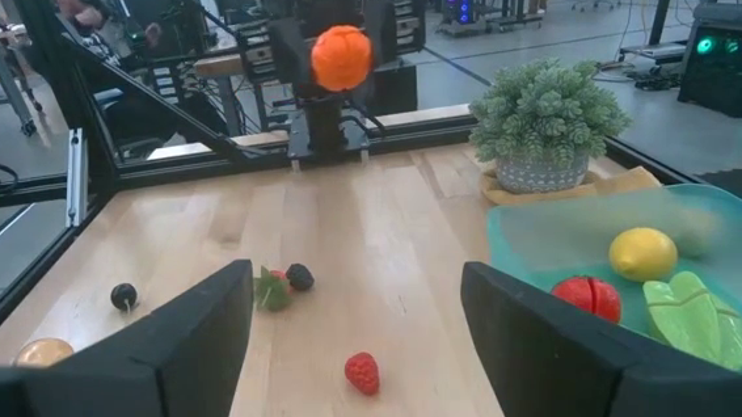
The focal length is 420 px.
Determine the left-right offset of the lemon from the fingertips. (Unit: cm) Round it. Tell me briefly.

I'd say 24 centimetres to the right.

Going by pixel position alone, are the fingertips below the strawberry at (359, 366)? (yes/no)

No.

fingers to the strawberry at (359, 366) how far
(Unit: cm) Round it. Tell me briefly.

My estimate: 21 centimetres.

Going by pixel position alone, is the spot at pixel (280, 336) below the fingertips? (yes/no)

Yes.

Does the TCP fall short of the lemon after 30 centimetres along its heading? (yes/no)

no

